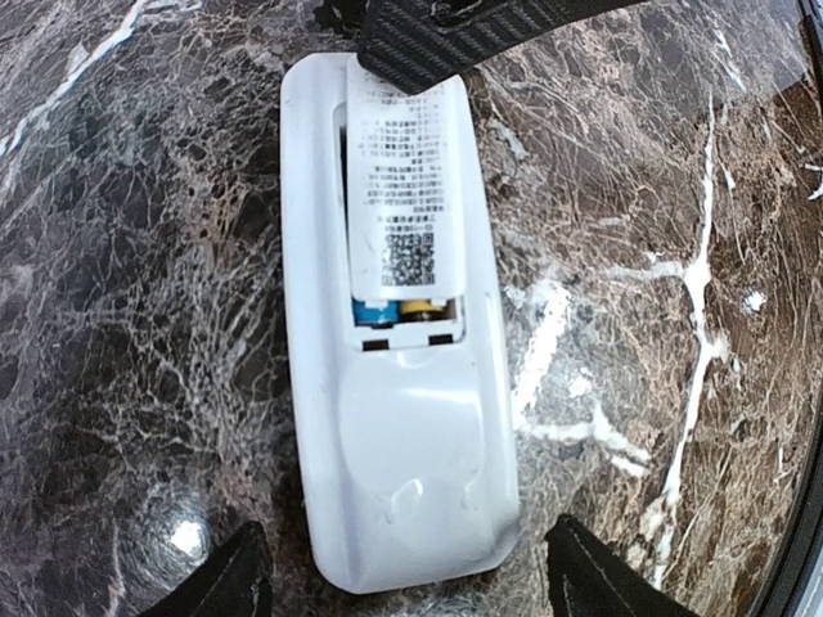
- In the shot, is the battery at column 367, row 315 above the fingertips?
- Yes.
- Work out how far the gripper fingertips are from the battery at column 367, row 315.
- 5.4 cm.
